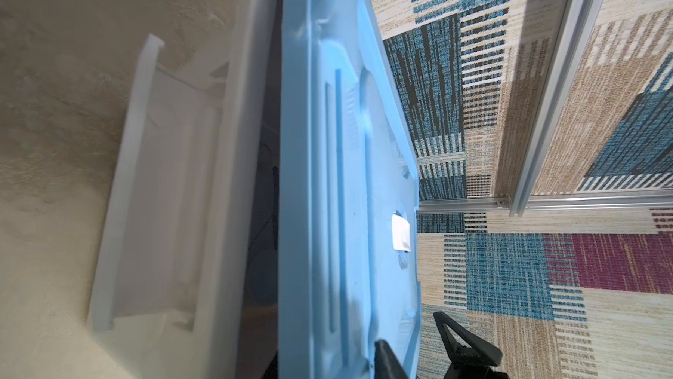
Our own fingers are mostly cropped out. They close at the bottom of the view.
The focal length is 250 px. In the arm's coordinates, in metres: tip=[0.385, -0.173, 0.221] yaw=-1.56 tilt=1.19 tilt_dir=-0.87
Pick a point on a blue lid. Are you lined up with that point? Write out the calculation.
Blue lid: at (348, 296)
Spot straight below the gripper: (86, 309)
Error right in the picture: about -0.016 m, ignoring height (the point only appears right of the landing spot because of the viewpoint)
Error up in the picture: about 0.023 m
Picture right, in the arm's axes = (cos(yaw), sin(yaw)) = (cos(-1.56), sin(-1.56)) = (0.011, -1.000)
Picture up, in the arm's axes = (-sin(yaw), cos(yaw)) = (1.000, 0.011)
Move = error right * picture right + error up * picture up = -0.016 * (0.011, -1.000) + 0.023 * (1.000, 0.011) = (0.023, 0.016) m
Goal = tip + move = (0.385, -0.173) + (0.023, 0.016) = (0.408, -0.157) m
Length of the move = sqrt(0.023^2 + 0.016^2) = 0.028 m
Lined up (within 0.02 m)? 0.028 >= 0.02, so no
